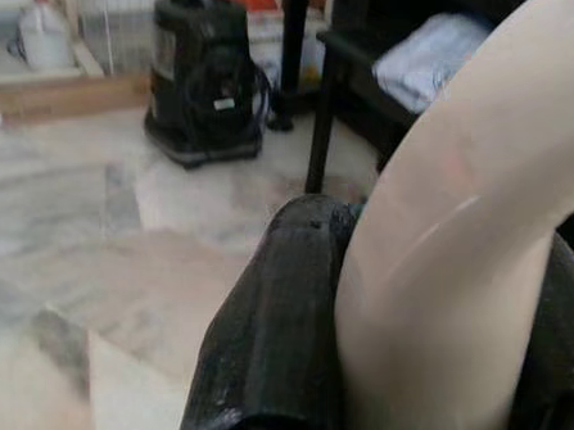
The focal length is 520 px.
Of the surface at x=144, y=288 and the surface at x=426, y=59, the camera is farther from the surface at x=144, y=288.
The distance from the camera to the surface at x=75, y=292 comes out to 1057 mm.
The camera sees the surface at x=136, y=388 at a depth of 917 mm.
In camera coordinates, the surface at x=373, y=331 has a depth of 57 mm.
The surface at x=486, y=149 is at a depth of 59 mm.
